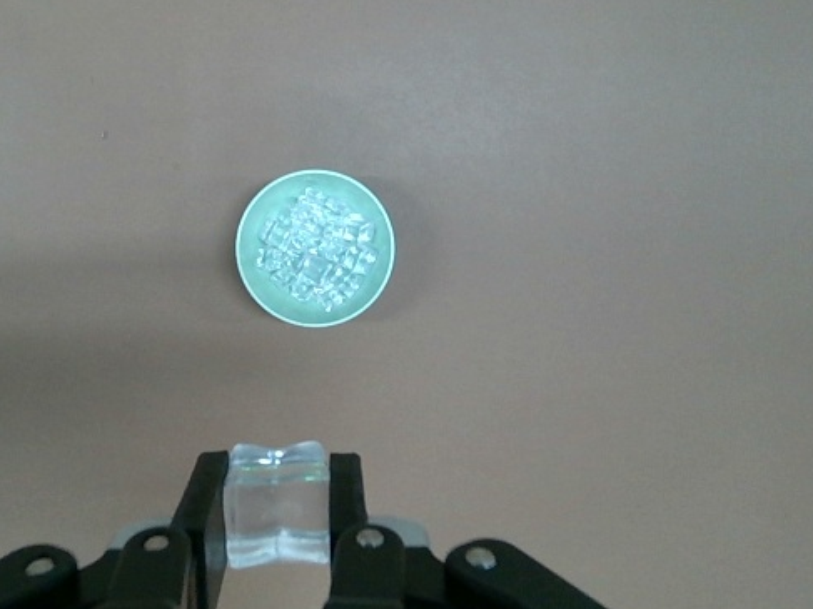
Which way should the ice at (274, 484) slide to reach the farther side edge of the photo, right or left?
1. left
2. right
2. right
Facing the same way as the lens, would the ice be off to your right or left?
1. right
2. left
2. left
